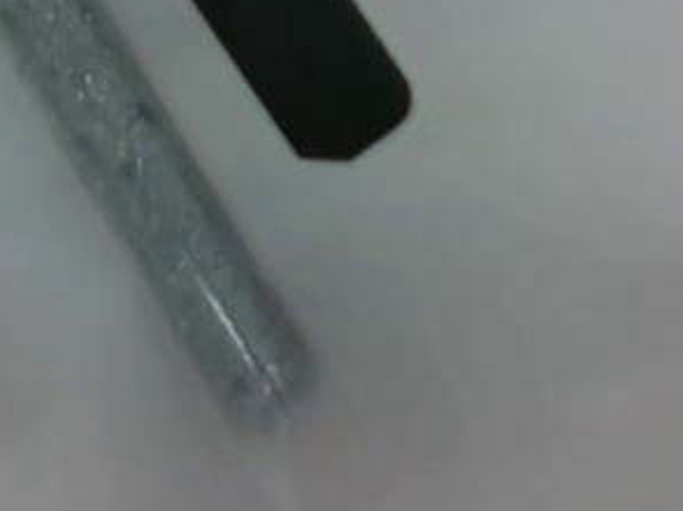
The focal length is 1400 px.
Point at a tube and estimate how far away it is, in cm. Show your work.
Position in the image: (89, 110)
Endpoints: (33, 86), (119, 35)
Apparent size = √((119 - 33)² + (86 - 35)²) = 100 px
Actual size ≈ 1.4 cm
Distance = focal length × actual size / apparent size = 1400 × 1.4 / 100 = 19.6 cm
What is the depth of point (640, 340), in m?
0.200
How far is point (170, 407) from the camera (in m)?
0.196
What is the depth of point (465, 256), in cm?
20.1
